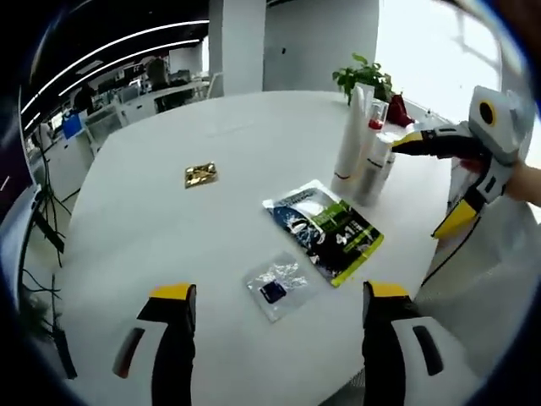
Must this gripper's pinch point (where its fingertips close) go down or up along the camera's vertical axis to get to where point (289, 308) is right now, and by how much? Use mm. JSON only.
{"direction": "down", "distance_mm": 62}

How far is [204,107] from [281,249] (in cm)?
82.1

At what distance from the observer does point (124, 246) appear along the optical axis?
0.654 ft

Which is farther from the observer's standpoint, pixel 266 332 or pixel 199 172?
pixel 199 172

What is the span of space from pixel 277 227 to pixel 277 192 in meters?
0.075

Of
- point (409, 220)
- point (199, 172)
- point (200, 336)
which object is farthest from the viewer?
point (199, 172)

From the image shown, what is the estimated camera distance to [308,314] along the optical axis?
0.162 metres

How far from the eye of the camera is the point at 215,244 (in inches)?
8.76

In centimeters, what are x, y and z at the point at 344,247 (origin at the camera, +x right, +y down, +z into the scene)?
(9.4, 6.0, 22.2)

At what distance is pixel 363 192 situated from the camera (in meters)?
0.271

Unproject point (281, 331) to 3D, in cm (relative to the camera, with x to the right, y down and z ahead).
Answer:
(0.7, 13.0, 14.8)

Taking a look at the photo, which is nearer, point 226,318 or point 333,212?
point 226,318

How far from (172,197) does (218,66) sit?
2.833 m

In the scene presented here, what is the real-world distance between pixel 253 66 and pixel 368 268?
10.310ft

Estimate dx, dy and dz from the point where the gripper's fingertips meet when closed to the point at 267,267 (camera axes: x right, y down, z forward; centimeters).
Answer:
(-0.6, 2.6, 7.8)

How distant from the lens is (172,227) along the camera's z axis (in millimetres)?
236

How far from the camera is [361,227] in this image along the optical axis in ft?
0.808

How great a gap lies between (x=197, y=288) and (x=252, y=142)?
36.5 centimetres

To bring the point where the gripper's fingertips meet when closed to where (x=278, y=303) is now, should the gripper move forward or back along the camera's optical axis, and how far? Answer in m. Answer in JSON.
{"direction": "forward", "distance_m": 0.047}

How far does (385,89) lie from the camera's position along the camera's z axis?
660mm

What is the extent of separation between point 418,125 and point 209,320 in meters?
1.356

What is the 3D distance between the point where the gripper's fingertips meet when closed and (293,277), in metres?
0.083

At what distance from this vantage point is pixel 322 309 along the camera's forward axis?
165 millimetres

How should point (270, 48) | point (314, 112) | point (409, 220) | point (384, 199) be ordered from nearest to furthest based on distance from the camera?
point (409, 220) → point (384, 199) → point (314, 112) → point (270, 48)

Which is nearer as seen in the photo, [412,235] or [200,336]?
[200,336]

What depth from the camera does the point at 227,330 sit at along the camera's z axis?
145mm

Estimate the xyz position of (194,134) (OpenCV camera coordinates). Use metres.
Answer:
(-0.246, -0.212, 0.487)
